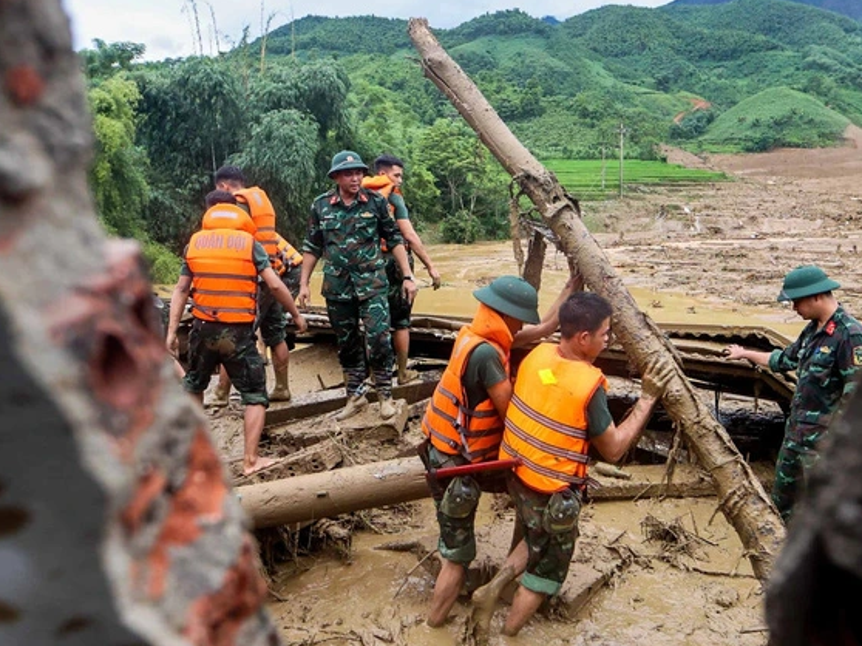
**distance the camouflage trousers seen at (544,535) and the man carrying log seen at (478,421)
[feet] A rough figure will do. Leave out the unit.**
2

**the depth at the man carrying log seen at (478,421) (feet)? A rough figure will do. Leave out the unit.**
15

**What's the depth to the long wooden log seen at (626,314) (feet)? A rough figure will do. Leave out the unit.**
16

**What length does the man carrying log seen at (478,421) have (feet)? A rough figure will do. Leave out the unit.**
5

